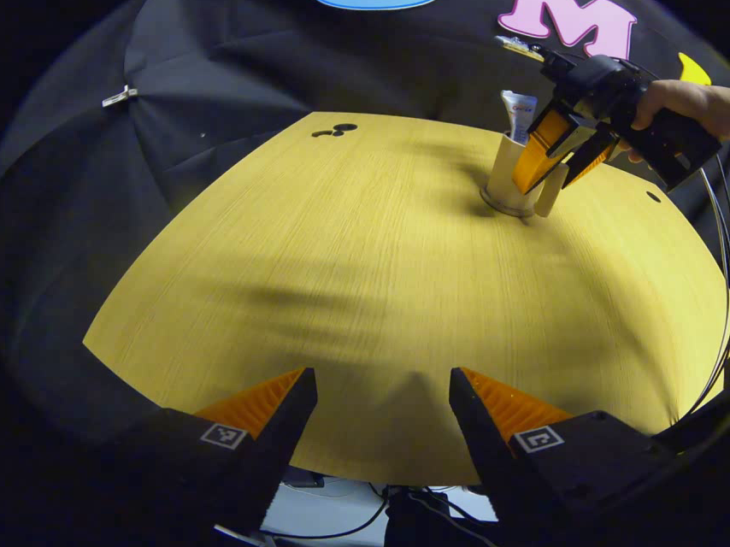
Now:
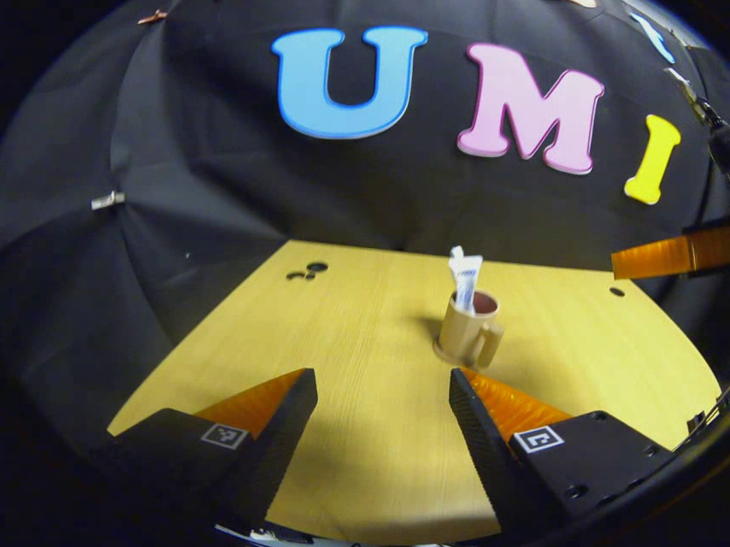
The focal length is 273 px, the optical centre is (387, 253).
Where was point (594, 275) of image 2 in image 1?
[633, 178]
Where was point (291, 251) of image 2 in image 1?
[313, 120]
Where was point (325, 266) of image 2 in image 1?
[353, 126]
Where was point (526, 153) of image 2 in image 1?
[568, 42]
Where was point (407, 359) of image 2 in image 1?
[452, 210]
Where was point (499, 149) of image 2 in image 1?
[541, 34]
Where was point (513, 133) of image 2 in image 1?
[553, 24]
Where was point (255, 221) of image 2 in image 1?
[277, 96]
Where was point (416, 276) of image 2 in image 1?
[453, 145]
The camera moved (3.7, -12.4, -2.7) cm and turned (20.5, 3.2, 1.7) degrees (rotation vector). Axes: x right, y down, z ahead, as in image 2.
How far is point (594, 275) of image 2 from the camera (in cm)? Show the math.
In image 1: (633, 178)
Lens distortion: too large to triangulate
Estimated depth ~ 64.5 cm
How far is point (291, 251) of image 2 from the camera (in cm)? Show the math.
In image 1: (313, 120)
Lens distortion: too large to triangulate
Estimated depth ~ 70.1 cm
